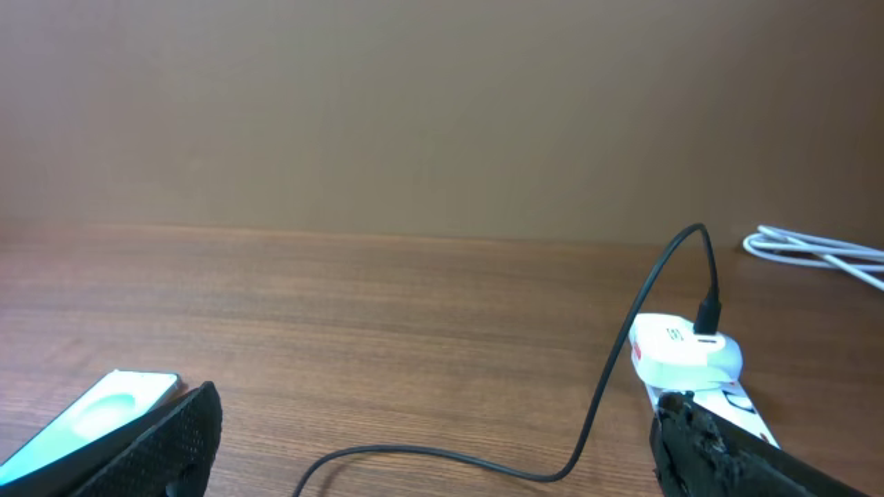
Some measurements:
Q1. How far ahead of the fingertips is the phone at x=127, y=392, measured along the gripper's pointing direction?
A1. around 202 millimetres

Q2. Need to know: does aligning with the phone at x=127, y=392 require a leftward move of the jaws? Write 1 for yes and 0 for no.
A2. 1

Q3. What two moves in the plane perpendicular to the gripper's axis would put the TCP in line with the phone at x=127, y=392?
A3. left 250 millimetres, then down 183 millimetres

